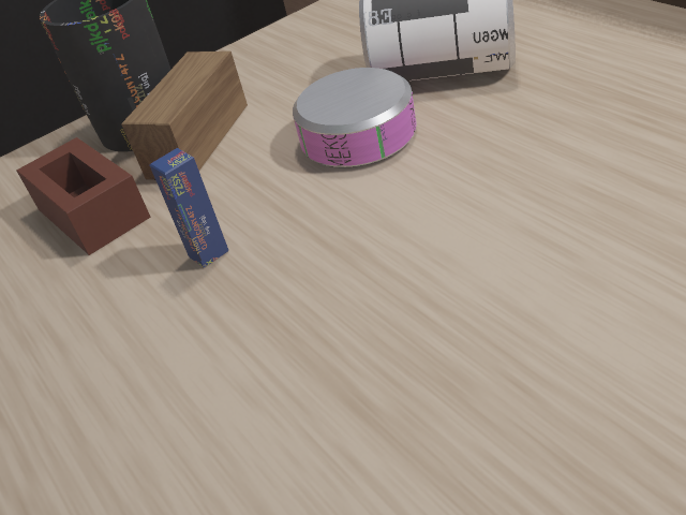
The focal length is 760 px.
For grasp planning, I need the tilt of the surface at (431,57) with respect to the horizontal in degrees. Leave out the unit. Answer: 81
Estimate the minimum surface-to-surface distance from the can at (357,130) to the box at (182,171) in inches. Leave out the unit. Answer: 3.7
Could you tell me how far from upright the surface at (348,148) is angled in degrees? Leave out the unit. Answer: 0
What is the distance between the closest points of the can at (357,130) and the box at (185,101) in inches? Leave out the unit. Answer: 2.6
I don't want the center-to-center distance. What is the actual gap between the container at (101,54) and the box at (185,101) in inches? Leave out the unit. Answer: 0.2
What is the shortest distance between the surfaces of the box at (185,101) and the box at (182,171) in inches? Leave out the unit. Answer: 3.0
